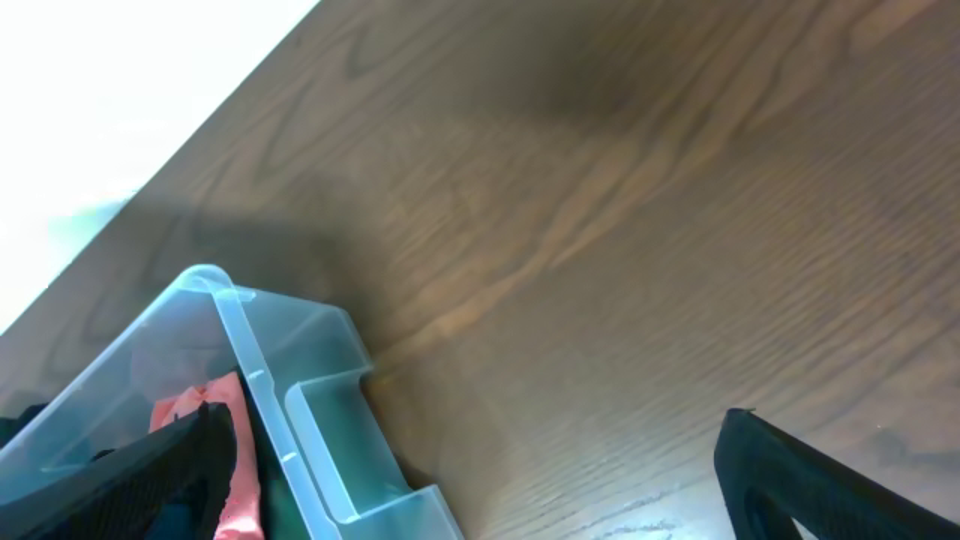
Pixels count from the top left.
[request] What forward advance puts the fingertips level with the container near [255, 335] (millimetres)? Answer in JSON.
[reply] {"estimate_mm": 170}
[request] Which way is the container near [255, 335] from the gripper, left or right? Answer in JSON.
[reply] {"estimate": "left"}
